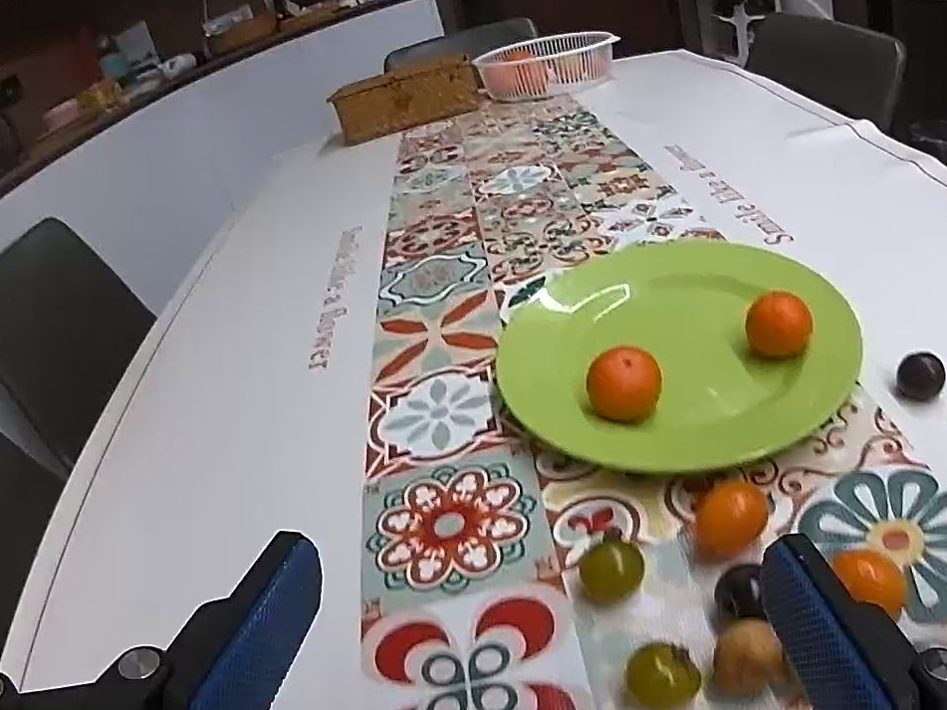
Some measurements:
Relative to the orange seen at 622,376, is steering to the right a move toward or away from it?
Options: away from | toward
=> toward
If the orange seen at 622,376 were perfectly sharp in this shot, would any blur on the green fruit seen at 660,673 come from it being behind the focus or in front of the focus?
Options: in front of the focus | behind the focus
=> in front of the focus
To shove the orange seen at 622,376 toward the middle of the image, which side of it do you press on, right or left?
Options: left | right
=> right
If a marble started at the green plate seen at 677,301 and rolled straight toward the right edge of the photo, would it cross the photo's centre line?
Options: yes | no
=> no
